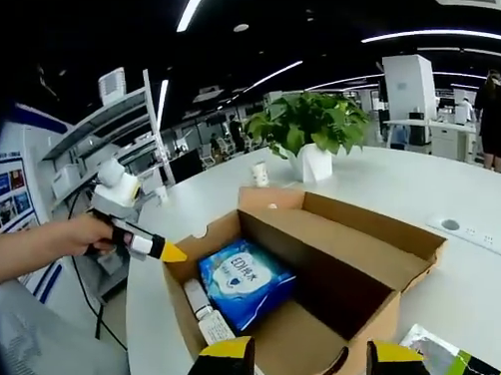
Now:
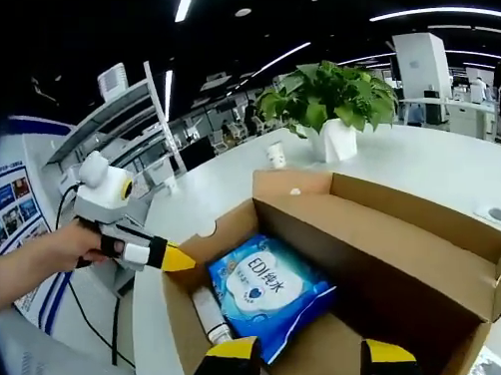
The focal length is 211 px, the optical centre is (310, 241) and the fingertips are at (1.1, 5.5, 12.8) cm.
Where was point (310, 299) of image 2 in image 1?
[275, 284]
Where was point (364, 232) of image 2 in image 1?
[326, 239]
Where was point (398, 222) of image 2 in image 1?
[355, 232]
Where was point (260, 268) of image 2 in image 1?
[240, 264]
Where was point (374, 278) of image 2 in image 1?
[329, 271]
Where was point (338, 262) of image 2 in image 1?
[302, 260]
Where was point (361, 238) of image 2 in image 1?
[323, 243]
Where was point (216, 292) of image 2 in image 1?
[203, 282]
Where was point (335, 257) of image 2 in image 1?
[300, 257]
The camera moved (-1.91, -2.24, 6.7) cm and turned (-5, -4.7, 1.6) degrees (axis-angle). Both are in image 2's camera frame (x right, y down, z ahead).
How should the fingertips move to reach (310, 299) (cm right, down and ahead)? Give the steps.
Match in image 1: (275, 284)
Lens distortion: small
Without the rotation = (275, 284) rotated by (5, 4.7, -1.6) degrees = (294, 265)
Parallax in y = 265 - 299 = -34 px
Pixels from centre = 265 - 241 = 24 px
Depth = (focal length × move down - pixels from centre × move ahead) / parallax = (211 × (-2.24) - 24 × 6.7) / (-34) = (-472.64 - 160.8) / (-34) = -633.44 / (-34) = 18.6 cm
Right of the camera = (x - centre x) × depth / focal length = (310 - 310) × 18.6 / 211 = 0.0 cm
Down from the camera = (y - centre y) × depth / focal length = (299 - 241) × 18.6 / 211 = 5.1 cm
From the fingertips = (right, down, depth) - fingertips = (0.0, 5.1, 18.6) - (1.1, 5.5, 12.8) = (-1.1, -0.4, 5.8) cm
Between the fingers? no
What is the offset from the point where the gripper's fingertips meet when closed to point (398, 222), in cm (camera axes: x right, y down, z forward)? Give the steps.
Match in image 1: (355, 232)
Lens distortion: too large to triangulate
Depth ≈ 26.1 cm
Right of the camera ≈ 11.6 cm
Down from the camera ≈ -2.5 cm
From the fingertips = (right, down, depth) - fingertips = (11.6, -2.5, 26.1) - (1.1, 5.5, 12.8) = (10.5, -8.0, 13.3) cm
Between the fingers? no
